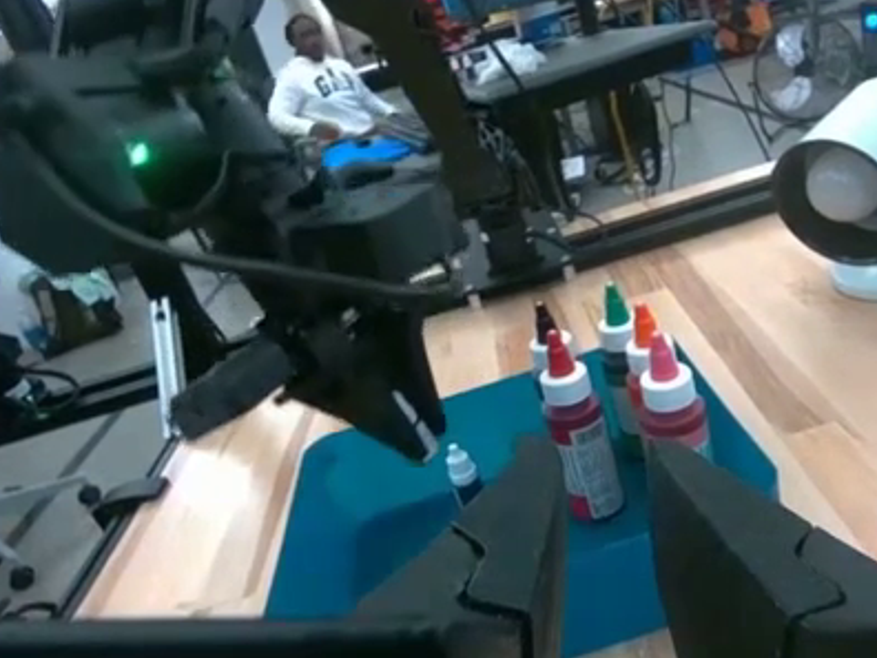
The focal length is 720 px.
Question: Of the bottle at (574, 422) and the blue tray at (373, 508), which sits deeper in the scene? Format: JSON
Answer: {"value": "blue tray"}

